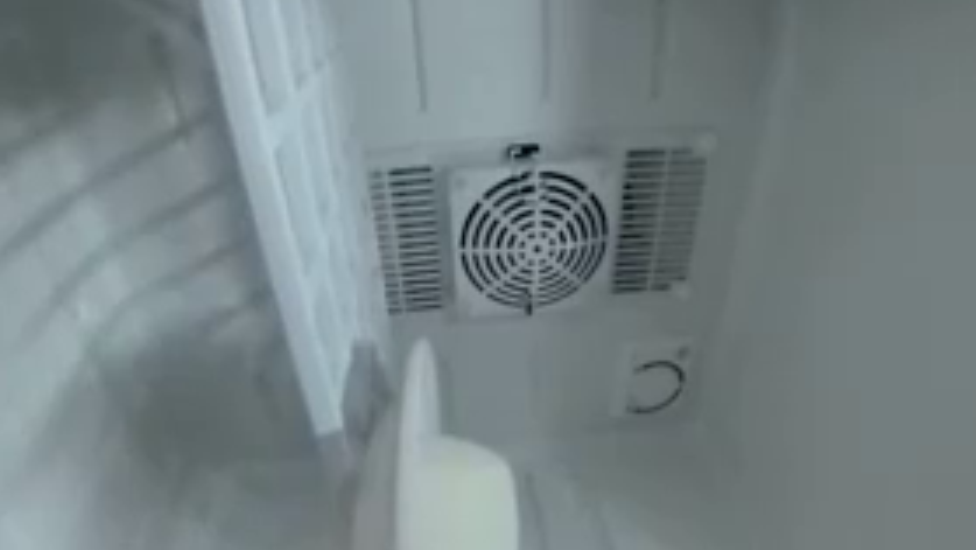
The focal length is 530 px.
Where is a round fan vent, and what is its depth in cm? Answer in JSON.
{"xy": [533, 236], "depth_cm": 26.3}
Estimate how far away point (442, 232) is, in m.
0.270
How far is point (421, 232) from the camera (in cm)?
27.3
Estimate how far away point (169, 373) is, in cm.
31.1
